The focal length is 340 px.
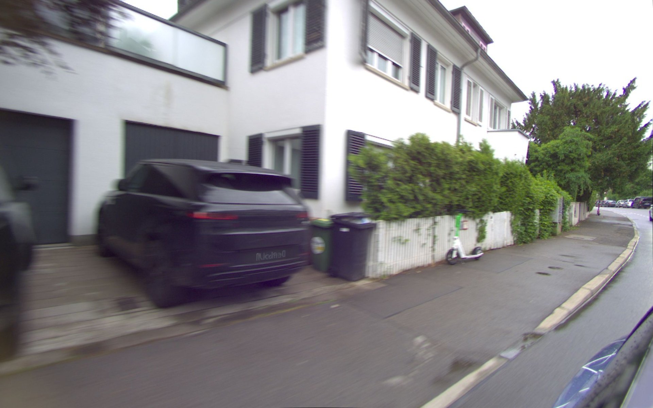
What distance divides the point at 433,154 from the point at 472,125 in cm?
759

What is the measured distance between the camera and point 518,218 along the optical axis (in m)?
10.4

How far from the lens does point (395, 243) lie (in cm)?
621

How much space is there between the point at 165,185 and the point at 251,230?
1437 mm

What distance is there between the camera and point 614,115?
2237 centimetres

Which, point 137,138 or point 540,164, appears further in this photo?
point 540,164

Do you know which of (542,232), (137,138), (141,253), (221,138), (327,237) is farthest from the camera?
(542,232)

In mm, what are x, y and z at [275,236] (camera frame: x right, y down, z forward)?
(-552, 413, 4002)

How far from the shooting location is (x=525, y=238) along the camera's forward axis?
1071 cm

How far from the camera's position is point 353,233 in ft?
18.5

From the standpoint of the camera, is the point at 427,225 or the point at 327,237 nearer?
the point at 327,237

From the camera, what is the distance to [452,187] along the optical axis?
7440 millimetres

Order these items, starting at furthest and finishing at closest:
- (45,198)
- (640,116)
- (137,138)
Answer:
(640,116) > (137,138) > (45,198)

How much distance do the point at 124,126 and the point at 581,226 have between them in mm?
19703

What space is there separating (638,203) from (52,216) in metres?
75.8

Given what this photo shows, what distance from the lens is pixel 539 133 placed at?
2396 cm

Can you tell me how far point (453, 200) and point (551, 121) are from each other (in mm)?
18383

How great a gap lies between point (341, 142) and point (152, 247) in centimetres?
439

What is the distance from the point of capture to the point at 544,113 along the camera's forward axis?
69.0 ft

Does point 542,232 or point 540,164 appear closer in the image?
point 542,232

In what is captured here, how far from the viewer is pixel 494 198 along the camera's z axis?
8684 mm

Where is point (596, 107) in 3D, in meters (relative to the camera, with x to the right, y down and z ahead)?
(16.62, -5.39, 20.42)

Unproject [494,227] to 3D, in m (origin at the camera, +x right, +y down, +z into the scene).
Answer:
(4.73, 0.73, 9.26)
